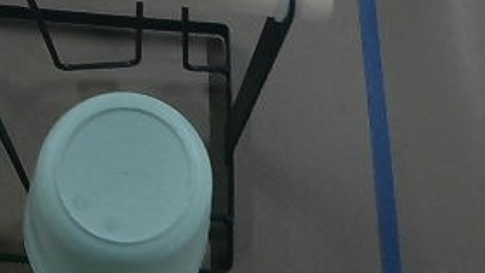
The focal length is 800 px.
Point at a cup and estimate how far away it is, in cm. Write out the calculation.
Location: (123, 180)
Edge pixels: (29, 190), (207, 226)
Size in pixels = √((207 - 29)² + (226 - 190)²) = 182 px
Physical size ≈ 6.0 cm
Depth = focal length × physical size / size in pixels = 800 × 6.0 / 182 = 26.4 cm
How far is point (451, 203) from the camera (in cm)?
42.2
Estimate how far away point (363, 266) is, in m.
0.405
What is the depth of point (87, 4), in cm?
45.7
